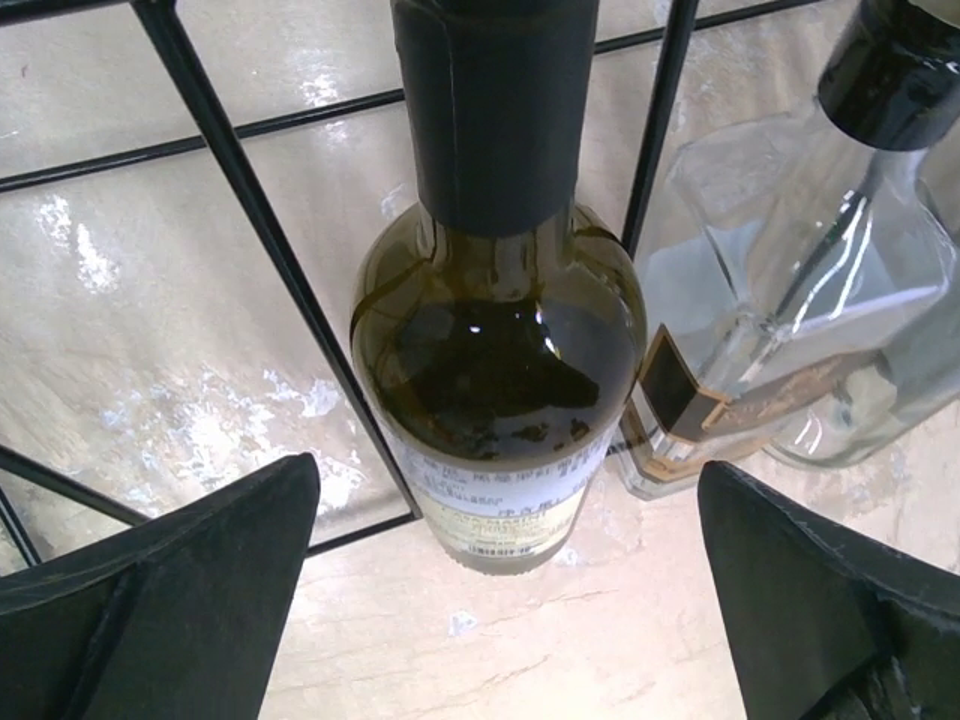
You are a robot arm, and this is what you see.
the bottle at pixel column 497, row 323 distance from viewpoint:
13.0 centimeters
lateral correction for the bottle at pixel column 497, row 323:
0.1 centimeters to the left
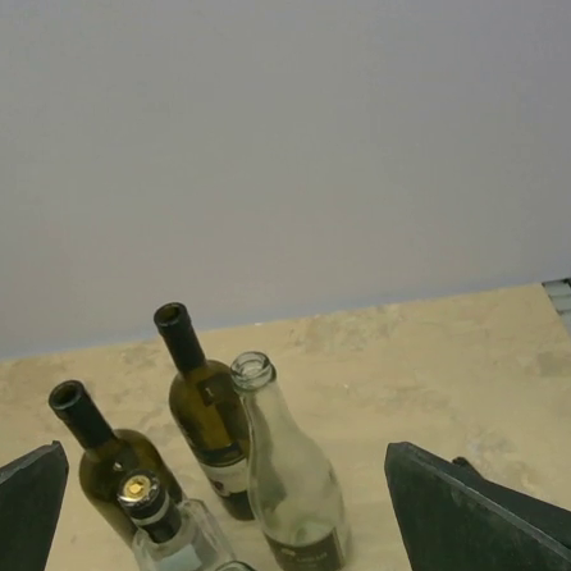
the label at pixel column 309, row 562 distance from viewpoint:
50.7 centimeters
lateral correction for the wine bottle at pixel column 297, row 499:
5.8 centimeters to the right
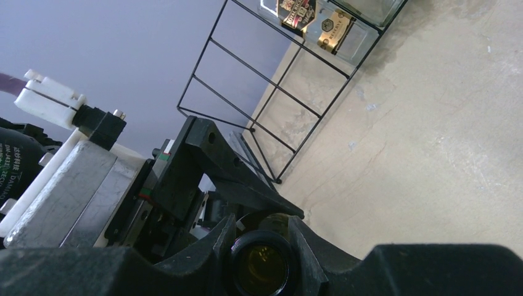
the rack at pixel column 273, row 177 distance from viewpoint:
59.4 centimeters
lateral correction for the rack:
2.3 centimeters to the right
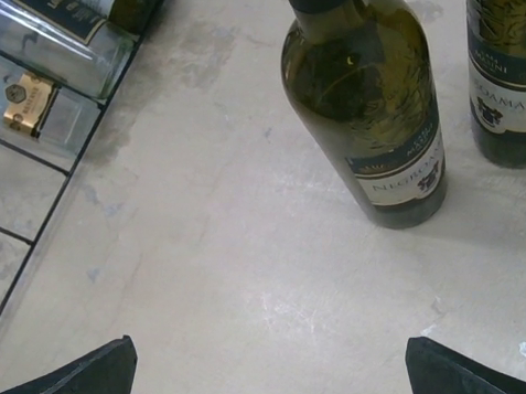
the bottle at pixel column 357, row 83 distance from viewpoint:
21.6 centimeters
lateral correction for the bottle at pixel column 357, row 83:
4.0 centimeters to the right
